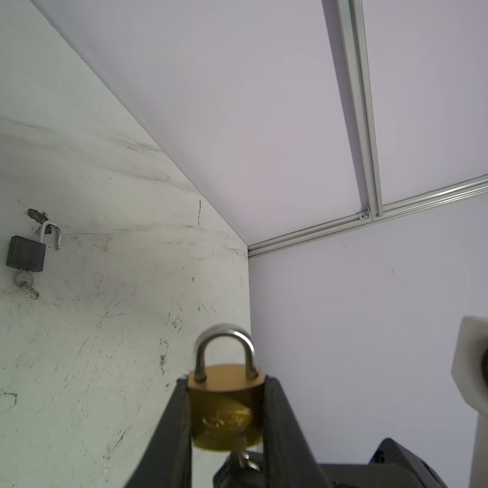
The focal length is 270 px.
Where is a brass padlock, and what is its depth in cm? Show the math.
Position in the image: (223, 387)
Endpoints: (187, 385), (263, 389)
Apparent size = sqrt((263 - 187)^2 + (389 - 385)^2) = 76 px
Real size ≈ 2.4 cm
Distance = focal length * real size / apparent size = 270 * 2.4 / 76 = 8.5 cm
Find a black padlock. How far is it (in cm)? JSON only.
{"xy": [25, 249], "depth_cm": 28.2}
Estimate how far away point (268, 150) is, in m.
0.612
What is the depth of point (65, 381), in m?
0.294
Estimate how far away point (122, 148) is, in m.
0.465
